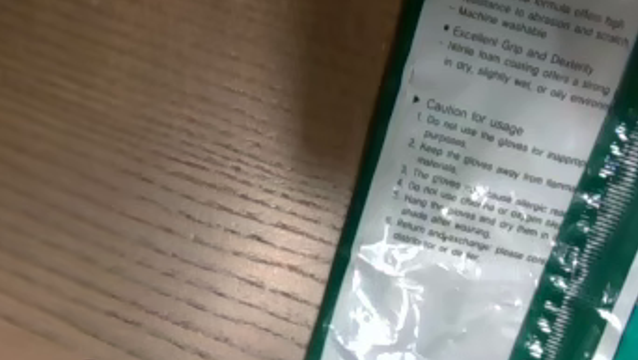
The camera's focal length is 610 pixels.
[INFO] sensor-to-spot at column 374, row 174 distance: 0.16m.
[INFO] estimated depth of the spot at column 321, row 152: 0.17m.
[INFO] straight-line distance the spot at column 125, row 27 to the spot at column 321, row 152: 0.06m.
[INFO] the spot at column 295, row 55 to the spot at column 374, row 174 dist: 0.04m.
